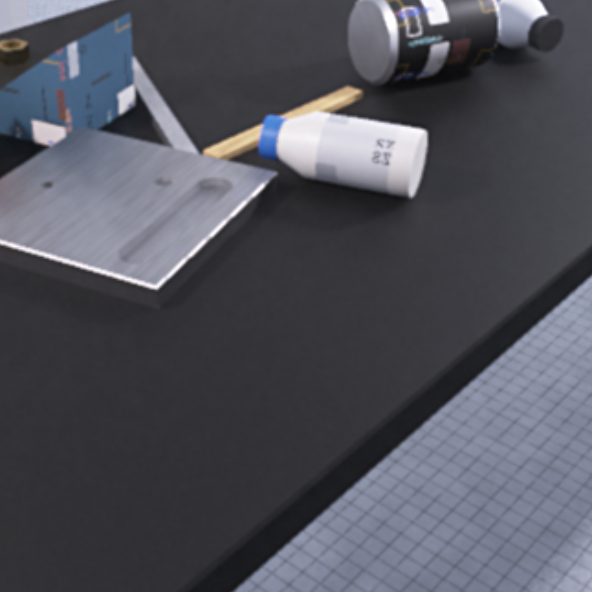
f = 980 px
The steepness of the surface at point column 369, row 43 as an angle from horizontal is 90°.
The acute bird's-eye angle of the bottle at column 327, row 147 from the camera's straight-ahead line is 72°.
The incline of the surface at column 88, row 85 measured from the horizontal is 90°.
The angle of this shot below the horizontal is 33°.
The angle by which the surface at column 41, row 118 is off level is 90°.
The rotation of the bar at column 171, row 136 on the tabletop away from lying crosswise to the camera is 69°.
